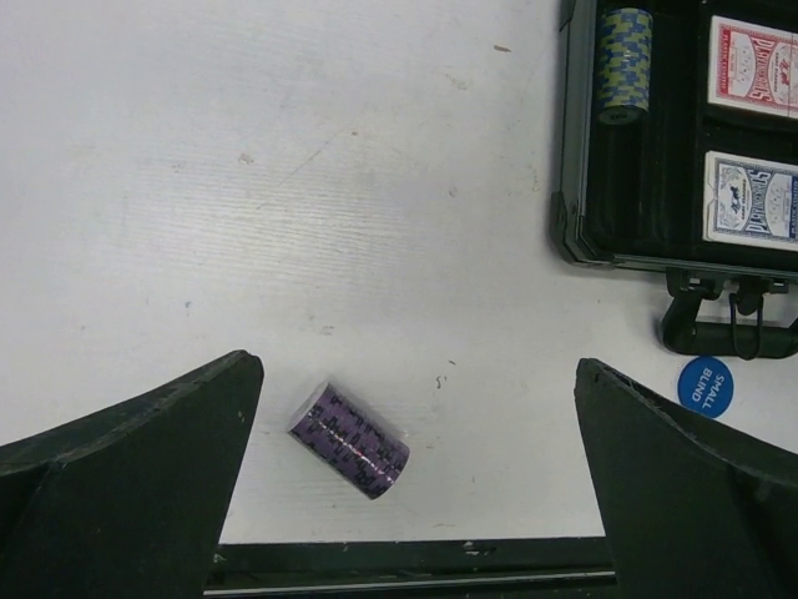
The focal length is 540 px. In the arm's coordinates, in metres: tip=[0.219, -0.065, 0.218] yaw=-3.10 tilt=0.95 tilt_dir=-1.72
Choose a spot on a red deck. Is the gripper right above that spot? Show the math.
Red deck: at (758, 68)
Spot straight below the gripper: (346, 344)
Gap right in the image ≈ 0.299 m
Gap up in the image ≈ 0.208 m
Image right, in the arm's axes = (cos(yaw), sin(yaw)) = (cos(-3.10), sin(-3.10)) = (-0.999, -0.042)
Image up, in the arm's axes = (-sin(yaw), cos(yaw)) = (0.042, -0.999)
Move = gap right × image right + gap up × image up = 0.299 × (-0.999, -0.042) + 0.208 × (0.042, -0.999) = (-0.290, -0.220) m
Target = tip + move = (0.219, -0.065) + (-0.290, -0.220) = (-0.071, -0.285) m
Length of the move = √((-0.290)² + (-0.220)²) = 0.364 m
Lined up (within 0.02 m)? 0.364 ≥ 0.02, so no
